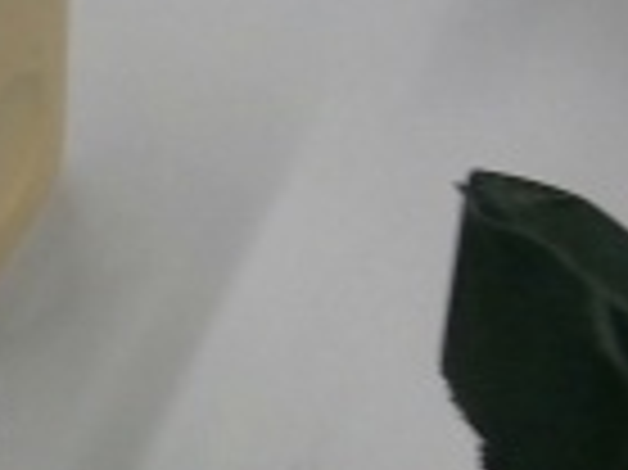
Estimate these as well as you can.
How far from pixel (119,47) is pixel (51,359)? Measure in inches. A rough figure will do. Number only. 4
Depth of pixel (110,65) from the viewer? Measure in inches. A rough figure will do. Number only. 10
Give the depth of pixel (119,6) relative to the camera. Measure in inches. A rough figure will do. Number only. 11
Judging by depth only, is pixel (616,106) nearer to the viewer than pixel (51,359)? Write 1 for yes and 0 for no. 0
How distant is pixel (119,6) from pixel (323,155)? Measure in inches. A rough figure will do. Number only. 3
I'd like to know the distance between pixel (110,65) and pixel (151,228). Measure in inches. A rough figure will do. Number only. 2
